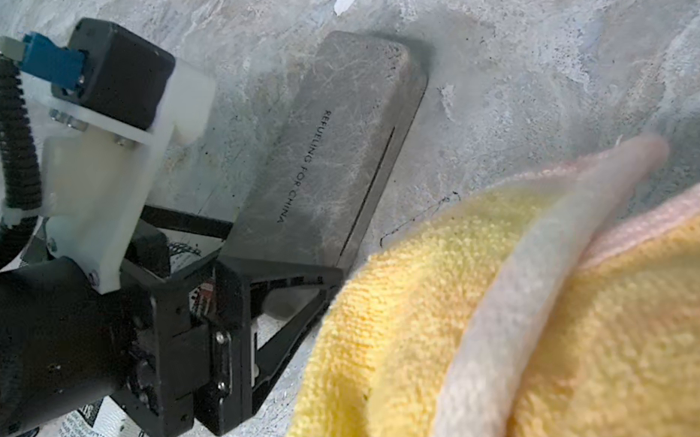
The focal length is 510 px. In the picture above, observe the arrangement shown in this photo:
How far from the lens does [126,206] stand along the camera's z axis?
0.22 meters

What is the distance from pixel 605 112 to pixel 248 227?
0.711ft

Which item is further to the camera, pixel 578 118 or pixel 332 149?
pixel 332 149

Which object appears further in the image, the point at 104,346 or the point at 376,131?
the point at 376,131

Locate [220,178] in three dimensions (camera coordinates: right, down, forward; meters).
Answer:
(-0.087, -0.027, 0.384)

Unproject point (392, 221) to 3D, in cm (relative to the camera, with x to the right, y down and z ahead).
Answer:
(2.8, 0.2, 29.7)

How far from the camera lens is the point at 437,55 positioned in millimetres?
319

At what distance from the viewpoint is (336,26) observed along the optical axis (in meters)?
0.37

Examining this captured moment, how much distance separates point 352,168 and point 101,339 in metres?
0.14

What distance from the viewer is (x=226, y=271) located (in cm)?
22.8

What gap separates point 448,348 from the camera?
8.9 cm

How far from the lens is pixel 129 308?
22.0cm

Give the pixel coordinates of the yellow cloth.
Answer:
[686,387]

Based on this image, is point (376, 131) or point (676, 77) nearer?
point (676, 77)

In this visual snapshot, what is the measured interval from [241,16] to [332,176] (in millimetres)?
193

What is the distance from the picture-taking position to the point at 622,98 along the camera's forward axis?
0.819ft

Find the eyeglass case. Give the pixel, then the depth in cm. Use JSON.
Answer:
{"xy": [335, 144], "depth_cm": 31.1}

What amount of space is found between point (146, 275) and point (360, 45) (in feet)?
0.60

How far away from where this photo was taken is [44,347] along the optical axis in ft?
0.69
